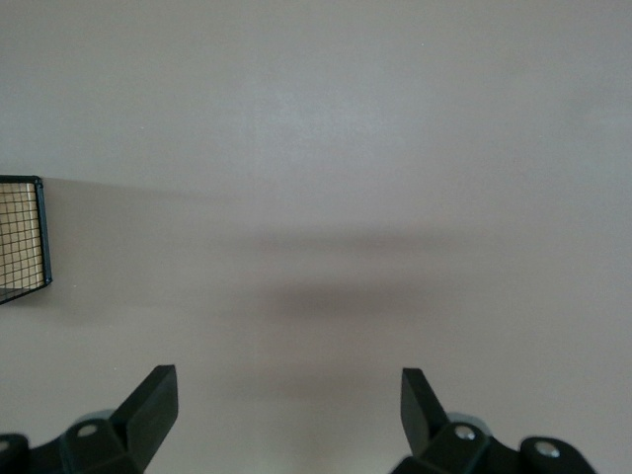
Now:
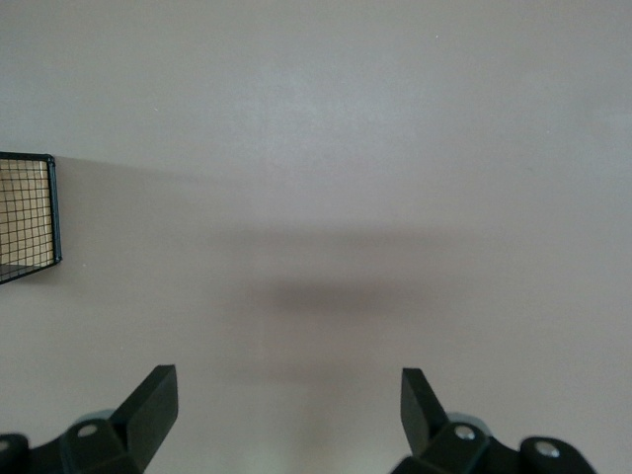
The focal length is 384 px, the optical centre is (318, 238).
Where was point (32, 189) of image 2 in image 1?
[19, 211]
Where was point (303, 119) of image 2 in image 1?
[290, 133]
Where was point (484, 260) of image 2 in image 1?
[480, 268]
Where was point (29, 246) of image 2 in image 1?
[17, 269]
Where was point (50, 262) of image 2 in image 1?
[40, 284]
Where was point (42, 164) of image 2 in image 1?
[30, 186]
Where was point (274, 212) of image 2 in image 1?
[264, 227]
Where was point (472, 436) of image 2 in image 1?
on the gripper
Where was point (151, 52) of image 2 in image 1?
[135, 71]
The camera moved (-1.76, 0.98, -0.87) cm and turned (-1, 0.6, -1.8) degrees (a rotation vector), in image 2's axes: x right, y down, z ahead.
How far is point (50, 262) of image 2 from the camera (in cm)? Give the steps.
In image 1: (40, 284)
Lens distortion: small
Without the rotation = (40, 284) rotated by (1, -0.6, 1.8) degrees = (33, 269)
Parallax in x = 33 - 50 = -17 px
Pixels from centre = 33 - 318 = -285 px
Depth = (focal length * move right - pixels from centre * move ahead) / parallax = (384 * (-1.76) - (-285) * (-0.87)) / (-17) = (-675.84 - 247.95) / (-17) = -923.79 / (-17) = 54.3 cm
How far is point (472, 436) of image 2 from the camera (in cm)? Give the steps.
In image 1: it moves with the camera, so can't triangulate
Estimated depth: about 10.2 cm
